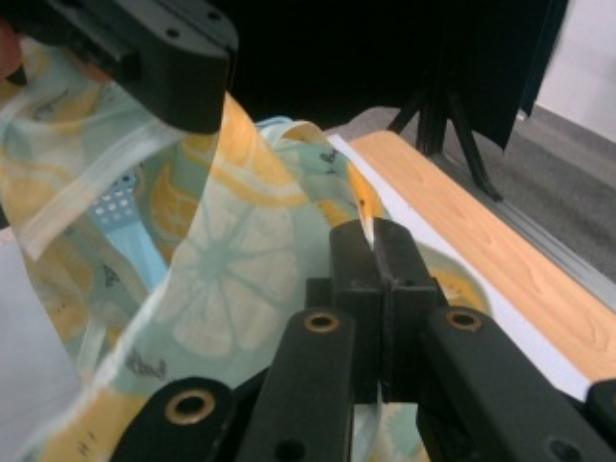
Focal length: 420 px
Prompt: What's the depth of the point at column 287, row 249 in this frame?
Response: About 11.8 cm from the camera.

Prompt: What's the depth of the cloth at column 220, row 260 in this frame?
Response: About 11.2 cm from the camera.

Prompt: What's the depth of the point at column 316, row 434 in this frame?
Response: About 4.8 cm from the camera.

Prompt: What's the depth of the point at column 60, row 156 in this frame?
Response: About 12.7 cm from the camera.

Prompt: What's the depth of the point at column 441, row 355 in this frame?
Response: About 6.4 cm from the camera.

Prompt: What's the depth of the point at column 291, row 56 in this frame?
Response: About 120.3 cm from the camera.

